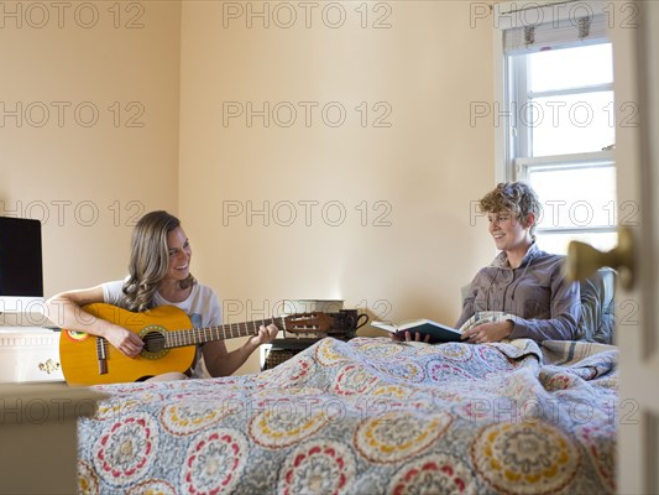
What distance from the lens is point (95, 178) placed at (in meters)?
4.31

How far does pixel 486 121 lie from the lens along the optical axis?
3.73 meters

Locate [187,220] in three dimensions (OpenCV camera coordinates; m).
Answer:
(-0.80, -0.15, 4.68)

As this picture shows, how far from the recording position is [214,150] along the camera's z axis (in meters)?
4.61

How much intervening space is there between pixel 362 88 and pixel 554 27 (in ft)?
3.31

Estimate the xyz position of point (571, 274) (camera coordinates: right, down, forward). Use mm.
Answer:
(226, 25, 767)

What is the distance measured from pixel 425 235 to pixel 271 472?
2664mm

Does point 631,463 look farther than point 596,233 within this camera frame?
No

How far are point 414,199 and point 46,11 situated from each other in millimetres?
2065

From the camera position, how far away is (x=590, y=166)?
11.6ft

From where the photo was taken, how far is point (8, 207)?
154 inches

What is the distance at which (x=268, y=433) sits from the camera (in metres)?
1.35

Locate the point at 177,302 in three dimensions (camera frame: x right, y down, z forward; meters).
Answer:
(-0.56, 0.20, 3.04)

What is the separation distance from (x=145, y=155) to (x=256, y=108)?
26.0 inches

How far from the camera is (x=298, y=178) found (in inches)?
170

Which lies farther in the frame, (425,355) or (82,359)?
(82,359)

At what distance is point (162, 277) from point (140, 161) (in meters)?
1.67

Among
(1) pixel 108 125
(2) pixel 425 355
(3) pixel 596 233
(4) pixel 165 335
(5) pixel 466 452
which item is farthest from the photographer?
(1) pixel 108 125

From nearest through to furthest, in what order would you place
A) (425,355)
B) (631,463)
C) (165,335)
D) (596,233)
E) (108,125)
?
(631,463), (425,355), (165,335), (596,233), (108,125)

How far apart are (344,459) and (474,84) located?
9.26ft

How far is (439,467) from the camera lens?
3.79 feet

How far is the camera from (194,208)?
4.66m

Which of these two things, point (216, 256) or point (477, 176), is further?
point (216, 256)
